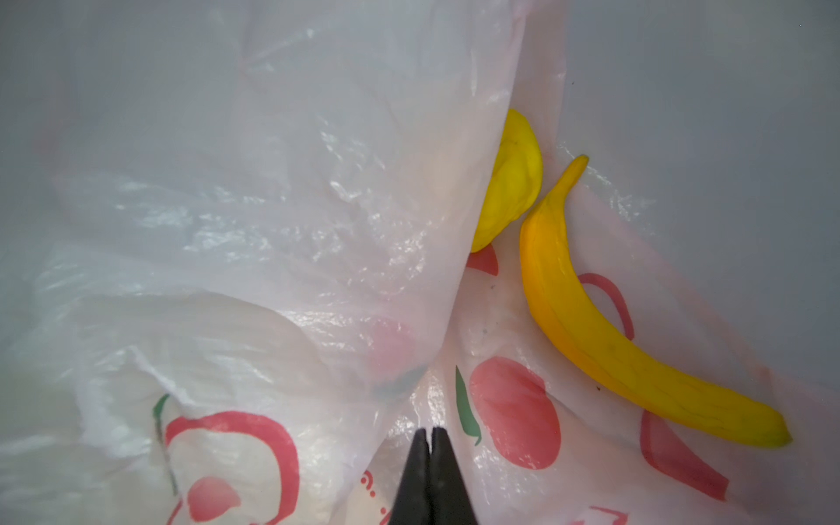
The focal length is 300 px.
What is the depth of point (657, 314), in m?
0.187
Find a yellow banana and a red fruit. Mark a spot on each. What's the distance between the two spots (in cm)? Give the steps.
Yellow banana: at (678, 396), depth ≈ 16.4 cm
Red fruit: at (514, 407), depth ≈ 17.8 cm
Offset across the image ≈ 8.8 cm
Depth offset = 17.8 - 16.4 = 1.4 cm
Straight-line distance = √(offset across the image² + depth offset²) = √(8.8² + 1.4²) = 8.9 cm
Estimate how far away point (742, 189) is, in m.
0.200
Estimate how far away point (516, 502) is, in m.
0.169
